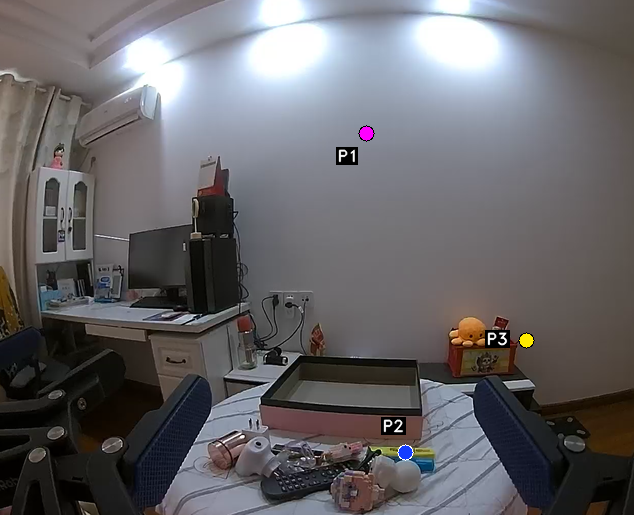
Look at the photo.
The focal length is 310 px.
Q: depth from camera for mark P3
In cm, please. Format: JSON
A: {"result_cm": 141}
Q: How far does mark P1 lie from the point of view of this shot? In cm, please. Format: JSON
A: {"result_cm": 160}
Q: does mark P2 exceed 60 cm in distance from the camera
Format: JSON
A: {"result": false}
